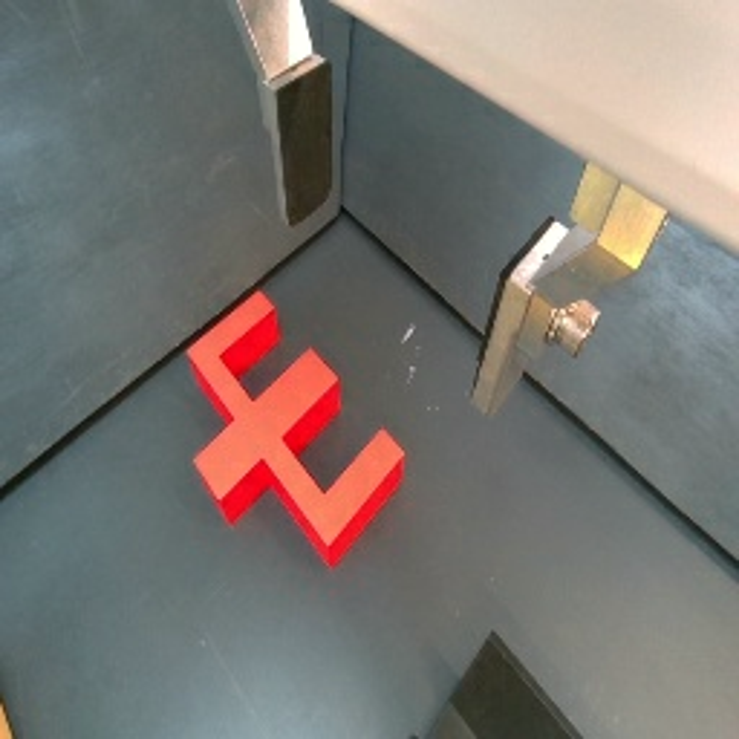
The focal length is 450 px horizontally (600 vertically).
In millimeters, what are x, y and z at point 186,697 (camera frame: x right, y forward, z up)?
(-99, 254, -138)

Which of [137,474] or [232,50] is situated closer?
[137,474]

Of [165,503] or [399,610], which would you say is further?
[165,503]

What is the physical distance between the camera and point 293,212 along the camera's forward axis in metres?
0.166

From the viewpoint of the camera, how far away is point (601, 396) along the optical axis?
32.5 cm

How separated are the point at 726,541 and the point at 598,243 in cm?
28.2

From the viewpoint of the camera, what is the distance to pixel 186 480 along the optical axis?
0.316m

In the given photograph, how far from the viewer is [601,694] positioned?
0.256m

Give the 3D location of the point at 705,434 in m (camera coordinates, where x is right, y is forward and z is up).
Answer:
(0.226, 0.293, -0.030)

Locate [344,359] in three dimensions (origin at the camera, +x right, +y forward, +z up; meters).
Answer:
(-0.013, 0.365, 0.008)

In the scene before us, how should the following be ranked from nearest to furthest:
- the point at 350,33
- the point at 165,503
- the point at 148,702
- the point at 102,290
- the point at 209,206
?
the point at 148,702 < the point at 165,503 < the point at 102,290 < the point at 209,206 < the point at 350,33

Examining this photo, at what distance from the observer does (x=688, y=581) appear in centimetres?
28.5

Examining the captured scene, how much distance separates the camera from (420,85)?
0.396 m

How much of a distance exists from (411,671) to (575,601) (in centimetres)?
10.9

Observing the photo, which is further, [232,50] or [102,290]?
[232,50]

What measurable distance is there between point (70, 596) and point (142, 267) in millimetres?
178

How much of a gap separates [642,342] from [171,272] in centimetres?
35.0

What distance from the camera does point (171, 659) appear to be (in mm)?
263

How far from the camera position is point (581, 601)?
11.00 inches

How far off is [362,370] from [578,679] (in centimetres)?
20.9

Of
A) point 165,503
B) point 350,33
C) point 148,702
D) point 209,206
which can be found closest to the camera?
point 148,702

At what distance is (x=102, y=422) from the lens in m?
0.337

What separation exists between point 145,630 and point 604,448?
322 millimetres
